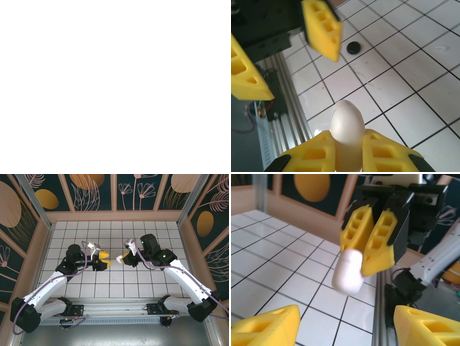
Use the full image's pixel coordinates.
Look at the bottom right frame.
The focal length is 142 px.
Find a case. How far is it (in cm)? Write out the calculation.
Pixel: (347, 271)
Endpoints: (343, 294), (356, 249)
Size in pixels = √((356 - 343)² + (294 - 249)²) = 47 px
Real size ≈ 4.3 cm
Depth = focal length · real size / size in pixels = 142 · 4.3 / 47 = 13.0 cm
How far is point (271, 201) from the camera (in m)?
0.76
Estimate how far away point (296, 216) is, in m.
0.77
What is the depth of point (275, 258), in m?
0.51
